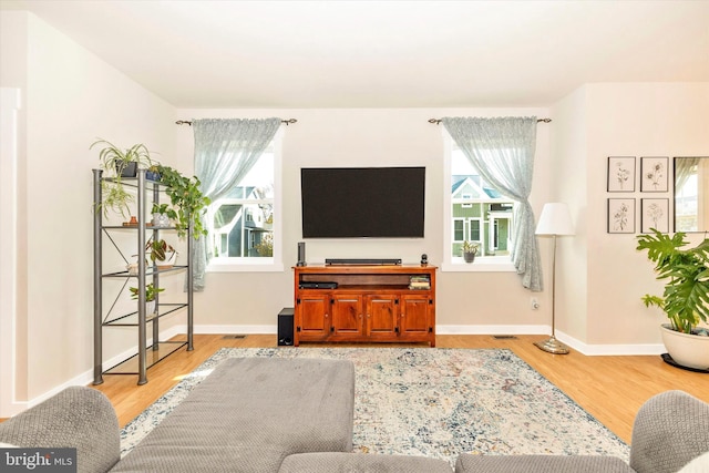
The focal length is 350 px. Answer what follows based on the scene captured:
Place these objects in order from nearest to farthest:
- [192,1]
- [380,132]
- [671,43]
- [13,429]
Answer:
[13,429], [192,1], [671,43], [380,132]

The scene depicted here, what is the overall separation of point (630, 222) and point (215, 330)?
4.69 meters

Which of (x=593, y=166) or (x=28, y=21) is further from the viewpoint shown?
(x=593, y=166)

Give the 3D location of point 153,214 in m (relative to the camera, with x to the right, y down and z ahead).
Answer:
(-1.84, -0.20, 3.18)

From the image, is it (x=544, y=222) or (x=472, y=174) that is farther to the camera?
(x=472, y=174)

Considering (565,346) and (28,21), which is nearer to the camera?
(28,21)

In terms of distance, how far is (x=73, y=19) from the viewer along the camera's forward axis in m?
2.44

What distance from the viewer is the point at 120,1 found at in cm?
225

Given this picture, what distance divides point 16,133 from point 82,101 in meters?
0.65

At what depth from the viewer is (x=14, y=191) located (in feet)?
7.62

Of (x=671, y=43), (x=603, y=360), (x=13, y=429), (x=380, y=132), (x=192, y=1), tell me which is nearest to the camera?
(x=13, y=429)

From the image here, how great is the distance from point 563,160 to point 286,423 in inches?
156

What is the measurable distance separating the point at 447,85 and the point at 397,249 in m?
1.86

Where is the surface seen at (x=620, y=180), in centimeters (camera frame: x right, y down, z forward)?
(267, -57, 348)

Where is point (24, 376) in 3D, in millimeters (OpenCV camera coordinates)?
(-2224, 942, 2346)

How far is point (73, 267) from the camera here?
107 inches

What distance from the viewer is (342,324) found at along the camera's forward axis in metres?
3.71

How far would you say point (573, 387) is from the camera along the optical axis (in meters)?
2.74

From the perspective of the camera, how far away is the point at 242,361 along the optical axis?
208 cm

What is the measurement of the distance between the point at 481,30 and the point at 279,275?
3175mm

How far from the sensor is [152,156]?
148 inches

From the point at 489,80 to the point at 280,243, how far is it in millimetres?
2852

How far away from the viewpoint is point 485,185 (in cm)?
428
